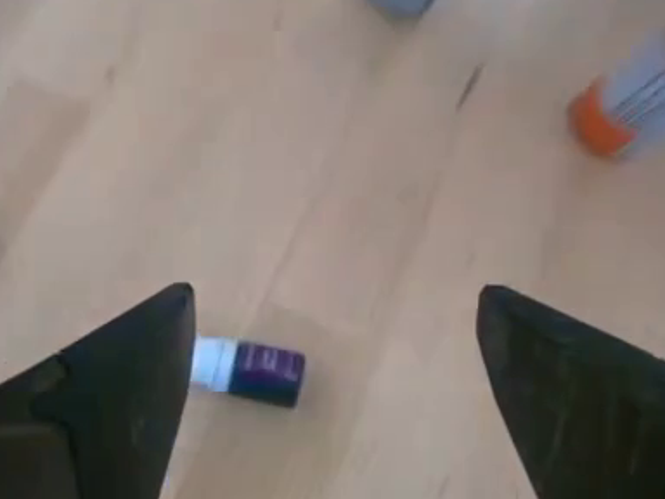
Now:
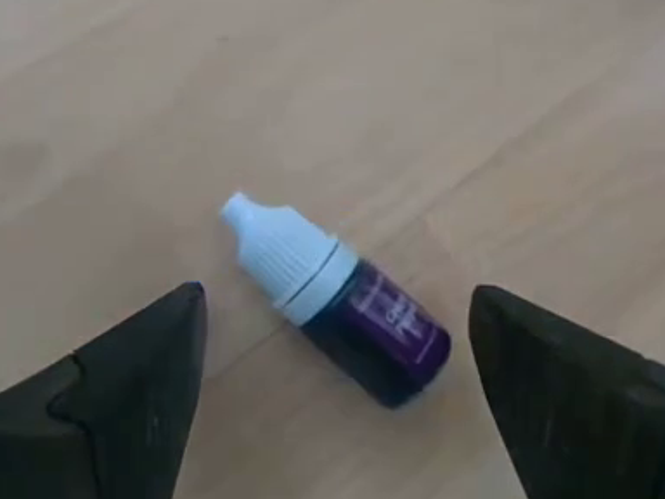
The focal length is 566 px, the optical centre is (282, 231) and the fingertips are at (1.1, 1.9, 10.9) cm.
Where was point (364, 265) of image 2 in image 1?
[242, 344]
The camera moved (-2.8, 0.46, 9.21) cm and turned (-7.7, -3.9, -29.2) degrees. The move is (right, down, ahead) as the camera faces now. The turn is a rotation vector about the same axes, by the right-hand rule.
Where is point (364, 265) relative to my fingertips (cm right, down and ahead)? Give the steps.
Match in image 1: (242, 344)
Lens distortion: small
With the camera's turn undone = (242, 344) rotated by (7.7, 3.9, 29.2) degrees = (249, 246)
Disparity in x = 249 − 364 = -115 px
Pixels from centre = 249 − 282 = -33 px
Depth = (focal length × move right − pixels from centre × move ahead) ÷ disparity = (566 × (-2.8) − (-33) × 9.21) ÷ (-115) = (-1584.8 − (-303.93)) ÷ (-115) = -1280.87 ÷ (-115) = 11.1 cm
Right of the camera = (x − centre x) × depth ÷ focal length = (364 − 282) × 11.1 ÷ 566 = 1.6 cm
Down from the camera = (y − centre y) × depth ÷ focal length = (265 − 231) × 11.1 ÷ 566 = 0.7 cm
From the fingertips = (right, down, depth) − fingertips = (1.6, 0.7, 11.1) − (1.1, 1.9, 10.9) = (0.5, -1.2, 0.2) cm
Between the fingers? maybe
